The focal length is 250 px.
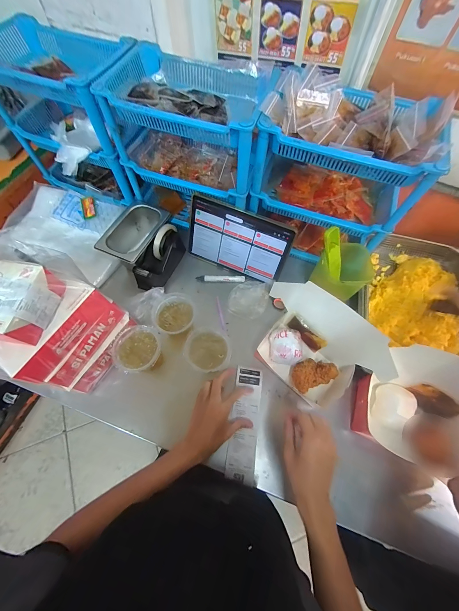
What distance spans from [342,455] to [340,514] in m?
0.096

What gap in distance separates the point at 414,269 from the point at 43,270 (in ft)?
2.607

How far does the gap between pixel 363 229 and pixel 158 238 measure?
0.453m

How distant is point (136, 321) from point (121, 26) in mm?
608

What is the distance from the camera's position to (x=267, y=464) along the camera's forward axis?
48.5cm

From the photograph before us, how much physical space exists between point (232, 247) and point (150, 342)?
302mm

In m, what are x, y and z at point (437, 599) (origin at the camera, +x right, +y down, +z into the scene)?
(0.415, 0.587, 0.494)

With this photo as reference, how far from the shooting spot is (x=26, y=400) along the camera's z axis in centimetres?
124.2

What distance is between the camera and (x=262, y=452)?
0.494 meters

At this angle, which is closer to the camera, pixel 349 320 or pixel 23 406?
pixel 349 320

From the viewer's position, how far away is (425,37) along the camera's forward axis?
0.430 meters

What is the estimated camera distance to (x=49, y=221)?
670 mm

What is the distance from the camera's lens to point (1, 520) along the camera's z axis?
3.649 feet

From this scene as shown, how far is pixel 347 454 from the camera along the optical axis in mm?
502

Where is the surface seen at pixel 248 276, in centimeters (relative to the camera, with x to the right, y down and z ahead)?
(4.9, -7.7, 65.2)

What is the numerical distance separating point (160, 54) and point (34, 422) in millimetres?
1625

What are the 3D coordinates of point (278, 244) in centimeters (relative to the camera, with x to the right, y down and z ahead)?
(11.1, -14.0, 56.5)

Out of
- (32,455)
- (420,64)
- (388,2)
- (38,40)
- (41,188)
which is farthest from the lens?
(32,455)

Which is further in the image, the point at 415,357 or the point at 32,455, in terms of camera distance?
the point at 32,455

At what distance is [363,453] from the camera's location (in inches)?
19.33

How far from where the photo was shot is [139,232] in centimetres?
68.6

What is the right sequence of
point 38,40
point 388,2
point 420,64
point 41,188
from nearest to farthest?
point 388,2, point 420,64, point 38,40, point 41,188

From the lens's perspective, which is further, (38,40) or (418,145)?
(38,40)
